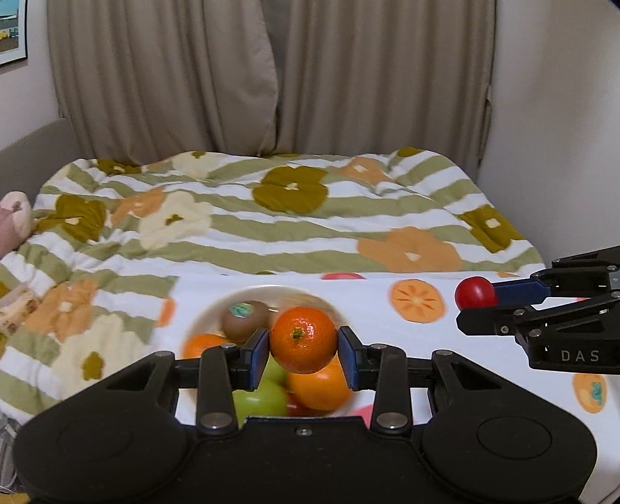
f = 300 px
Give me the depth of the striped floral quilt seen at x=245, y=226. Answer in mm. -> It's 841 mm away.
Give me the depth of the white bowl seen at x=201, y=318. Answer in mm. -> It's 325 mm away.
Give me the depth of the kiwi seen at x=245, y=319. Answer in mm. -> It's 312 mm away.
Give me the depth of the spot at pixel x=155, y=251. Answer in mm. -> It's 771 mm away.
